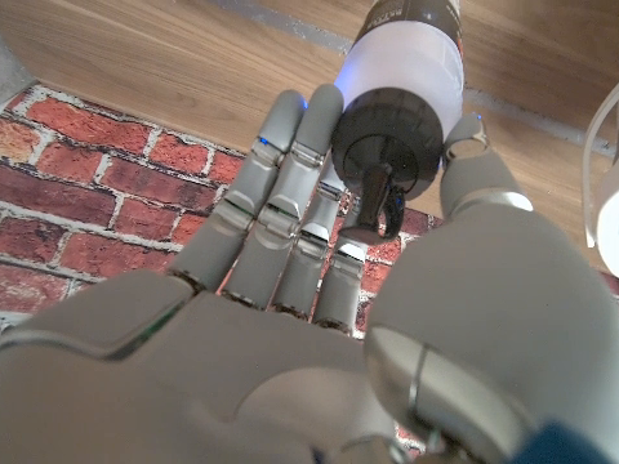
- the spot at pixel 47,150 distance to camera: 509 millimetres.
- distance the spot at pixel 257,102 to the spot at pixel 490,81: 322 millimetres.
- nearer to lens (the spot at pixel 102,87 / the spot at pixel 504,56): The spot at pixel 504,56.
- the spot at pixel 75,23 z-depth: 414 millimetres.
